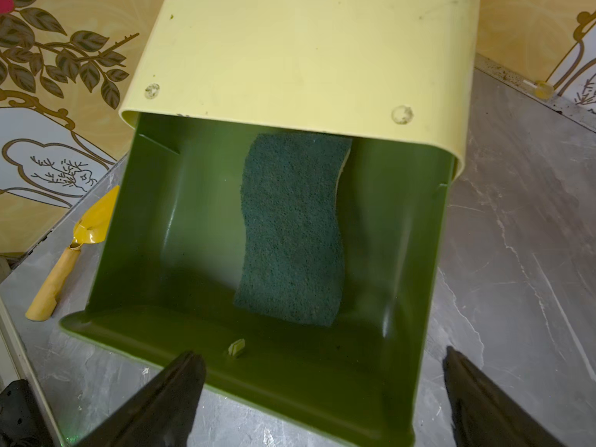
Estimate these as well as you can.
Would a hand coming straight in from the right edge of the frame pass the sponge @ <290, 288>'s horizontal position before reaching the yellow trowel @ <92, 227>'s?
yes
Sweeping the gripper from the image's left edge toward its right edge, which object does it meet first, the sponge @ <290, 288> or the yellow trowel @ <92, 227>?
the yellow trowel
